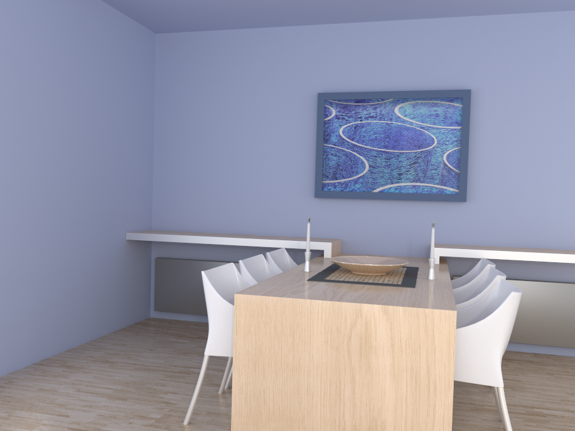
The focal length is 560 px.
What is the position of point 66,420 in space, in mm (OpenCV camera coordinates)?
(-1138, 1055, 2849)

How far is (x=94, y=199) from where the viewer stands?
4396 millimetres

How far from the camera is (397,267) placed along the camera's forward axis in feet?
11.0

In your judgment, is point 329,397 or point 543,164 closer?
point 329,397

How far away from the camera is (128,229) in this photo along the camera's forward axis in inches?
193

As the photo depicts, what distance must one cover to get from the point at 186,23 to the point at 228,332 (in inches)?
125

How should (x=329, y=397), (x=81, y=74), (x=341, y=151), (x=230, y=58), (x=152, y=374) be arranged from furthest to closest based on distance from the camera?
(x=230, y=58), (x=341, y=151), (x=81, y=74), (x=152, y=374), (x=329, y=397)

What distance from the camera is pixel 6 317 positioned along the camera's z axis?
352cm

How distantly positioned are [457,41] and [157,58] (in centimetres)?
270

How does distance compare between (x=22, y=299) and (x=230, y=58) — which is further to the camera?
(x=230, y=58)

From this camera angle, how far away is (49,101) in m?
3.86

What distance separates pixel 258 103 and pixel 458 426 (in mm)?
3191

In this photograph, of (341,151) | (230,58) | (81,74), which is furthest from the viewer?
(230,58)

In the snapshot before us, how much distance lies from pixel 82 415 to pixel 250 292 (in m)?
1.16

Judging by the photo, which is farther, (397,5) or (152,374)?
(397,5)

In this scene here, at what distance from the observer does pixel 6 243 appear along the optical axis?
11.5 ft

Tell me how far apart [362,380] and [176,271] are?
119 inches

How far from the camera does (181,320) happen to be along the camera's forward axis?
5.25 metres

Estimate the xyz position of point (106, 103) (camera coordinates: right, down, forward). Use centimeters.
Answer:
(-147, -91, 451)

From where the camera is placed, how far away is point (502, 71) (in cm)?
449

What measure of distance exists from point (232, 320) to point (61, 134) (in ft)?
6.94

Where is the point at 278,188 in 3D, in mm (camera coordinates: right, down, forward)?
(-82, -241, 4982)

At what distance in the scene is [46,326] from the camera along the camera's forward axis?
12.8 ft
